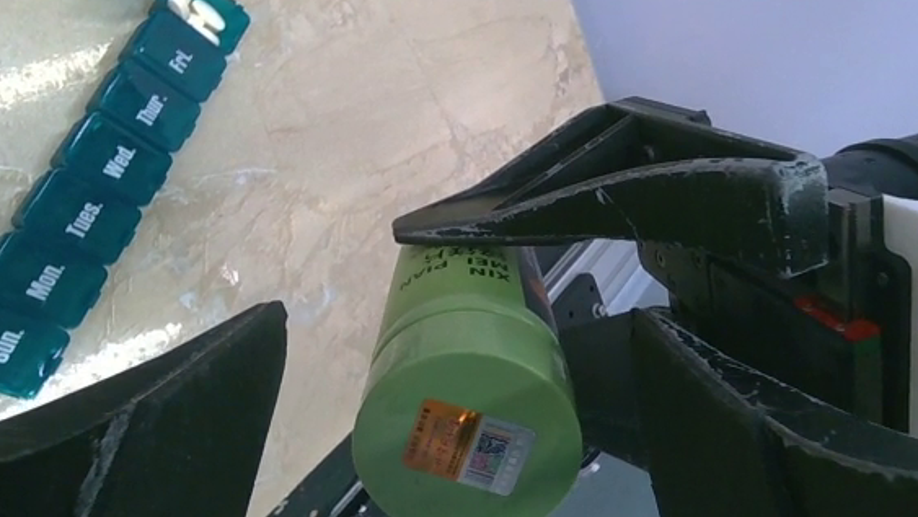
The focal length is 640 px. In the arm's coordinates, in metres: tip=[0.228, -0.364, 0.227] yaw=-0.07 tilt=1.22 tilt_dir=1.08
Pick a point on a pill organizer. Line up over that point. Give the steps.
Pill organizer: at (113, 154)
Where the gripper would land: (454, 320)
Gap right in the picture ≈ -0.017 m
Gap up in the picture ≈ 0.072 m
Picture right, in the arm's axes = (cos(yaw), sin(yaw)) = (cos(-0.07), sin(-0.07)) = (0.998, -0.070)
Picture up, in the arm's axes = (-sin(yaw), cos(yaw)) = (0.070, 0.998)
Move = gap right × picture right + gap up × picture up = -0.017 × (0.998, -0.070) + 0.072 × (0.070, 0.998) = (-0.012, 0.073) m
Goal = tip + move = (0.228, -0.364) + (-0.012, 0.073) = (0.216, -0.291) m
Length of the move = √((-0.012)² + 0.073²) = 0.074 m
Lined up before moving (within 0.02 m)? 0.074 ≥ 0.02, so no
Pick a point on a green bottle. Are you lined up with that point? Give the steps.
Green bottle: at (467, 439)
Where the gripper would land: (454, 320)
Gap right in the picture ≈ -0.003 m
Gap up in the picture ≈ -0.025 m
Picture right, in the arm's axes = (cos(yaw), sin(yaw)) = (cos(-0.07), sin(-0.07)) = (0.998, -0.070)
Picture up, in the arm's axes = (-sin(yaw), cos(yaw)) = (0.070, 0.998)
Move = gap right × picture right + gap up × picture up = -0.003 × (0.998, -0.070) + (-0.025) × (0.070, 0.998) = (-0.005, -0.025) m
Goal = tip + move = (0.228, -0.364) + (-0.005, -0.025) = (0.223, -0.389) m
Length of the move = √((-0.005)² + (-0.025)²) = 0.025 m
Lined up (within 0.02 m)? 0.025 ≥ 0.02, so no
